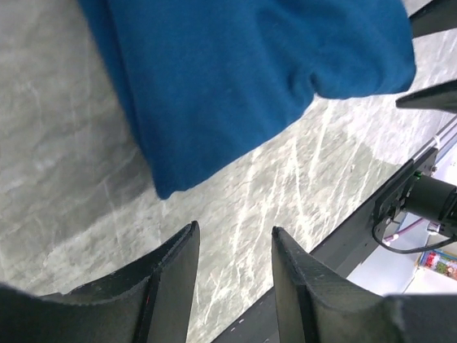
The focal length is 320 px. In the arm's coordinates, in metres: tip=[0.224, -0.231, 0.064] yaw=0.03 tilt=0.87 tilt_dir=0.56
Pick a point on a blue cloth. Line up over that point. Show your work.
Blue cloth: pixel (213, 73)
Where the gripper would land: (169, 192)
Error right in the picture ≈ 0.017 m
Error up in the picture ≈ 0.066 m
Picture right, in the arm's axes = (cos(yaw), sin(yaw)) = (cos(0.03), sin(0.03)) = (1.000, 0.030)
Picture up, in the arm's axes = (-sin(yaw), cos(yaw)) = (-0.030, 1.000)
Move = error right × picture right + error up × picture up = 0.017 × (1.000, 0.030) + 0.066 × (-0.030, 1.000) = (0.015, 0.067) m
Goal = tip + move = (0.224, -0.231) + (0.015, 0.067) = (0.239, -0.164) m
Length of the move = √(0.015² + 0.067²) = 0.069 m
Lined up before the move (within 0.02 m)? 0.069 ≥ 0.02, so no
